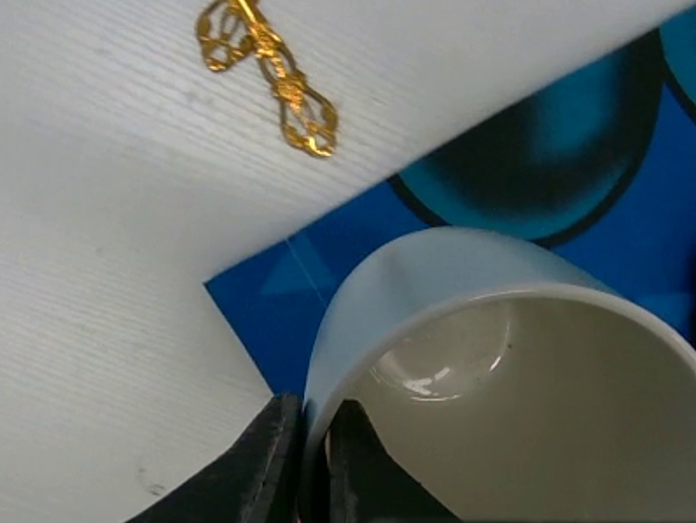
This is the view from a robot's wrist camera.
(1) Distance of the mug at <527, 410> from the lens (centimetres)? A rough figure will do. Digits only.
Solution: 19
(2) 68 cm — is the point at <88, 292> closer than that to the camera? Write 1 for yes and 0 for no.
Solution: 1
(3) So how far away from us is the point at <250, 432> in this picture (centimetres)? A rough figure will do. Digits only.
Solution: 11
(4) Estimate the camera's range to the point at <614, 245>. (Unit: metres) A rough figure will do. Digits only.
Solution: 0.34
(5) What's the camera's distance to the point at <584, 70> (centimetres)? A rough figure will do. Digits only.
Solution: 33
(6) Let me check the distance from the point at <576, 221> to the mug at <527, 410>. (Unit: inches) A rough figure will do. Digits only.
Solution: 7
